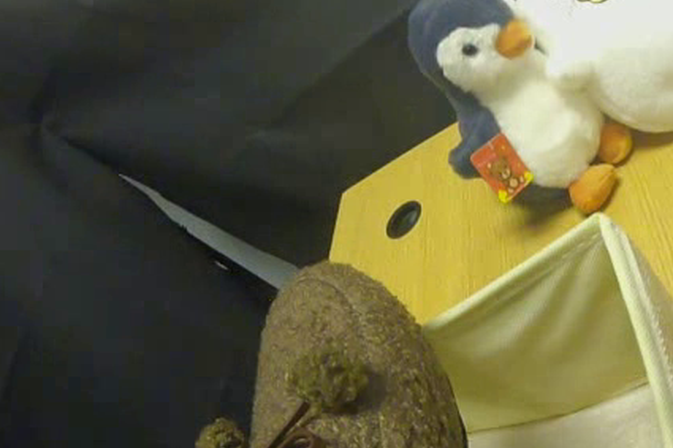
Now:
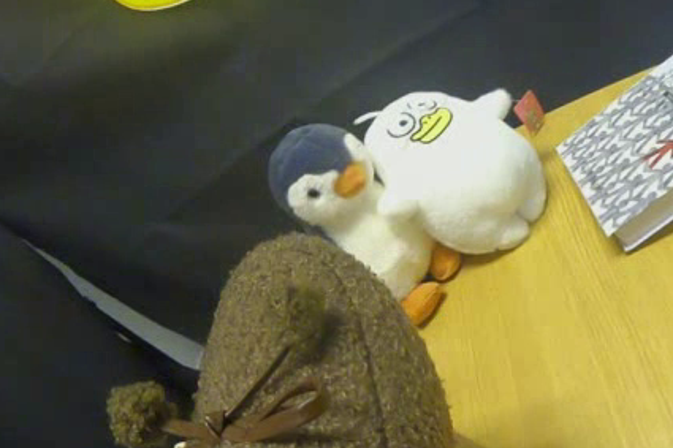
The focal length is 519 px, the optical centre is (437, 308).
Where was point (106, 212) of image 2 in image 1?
[198, 129]
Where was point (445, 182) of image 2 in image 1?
[623, 45]
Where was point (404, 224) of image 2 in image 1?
[574, 93]
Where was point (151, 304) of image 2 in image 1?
[248, 225]
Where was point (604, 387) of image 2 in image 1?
out of view
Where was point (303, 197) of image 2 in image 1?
[456, 54]
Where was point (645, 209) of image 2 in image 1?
out of view
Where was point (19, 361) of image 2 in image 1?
[101, 296]
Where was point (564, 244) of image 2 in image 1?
out of view
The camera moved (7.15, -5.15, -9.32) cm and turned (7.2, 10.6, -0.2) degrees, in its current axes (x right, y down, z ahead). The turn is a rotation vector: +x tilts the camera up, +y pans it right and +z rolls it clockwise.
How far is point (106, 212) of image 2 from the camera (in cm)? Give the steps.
Match in image 1: (198, 129)
Lens distortion: too large to triangulate
Estimated depth ≈ 80.8 cm
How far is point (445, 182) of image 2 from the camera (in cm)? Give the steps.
Match in image 1: (623, 45)
Lens distortion: too large to triangulate
Estimated depth ≈ 46.5 cm
